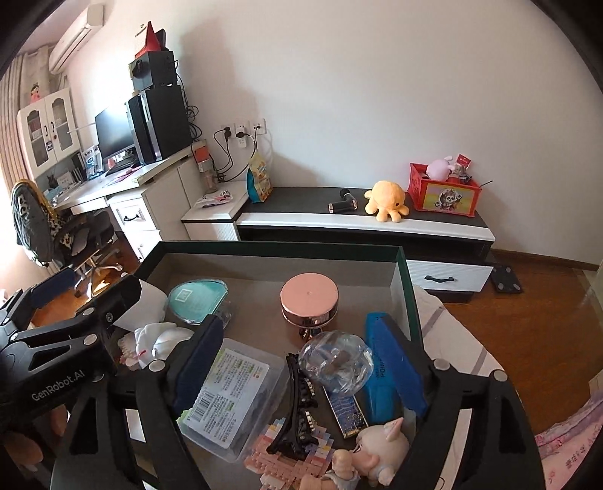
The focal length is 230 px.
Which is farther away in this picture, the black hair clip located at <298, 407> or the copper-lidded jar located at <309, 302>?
The copper-lidded jar
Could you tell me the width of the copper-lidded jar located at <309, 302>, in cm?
4.4 cm
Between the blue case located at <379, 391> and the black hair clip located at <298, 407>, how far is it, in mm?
61 mm
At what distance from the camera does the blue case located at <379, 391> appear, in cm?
14.3 cm
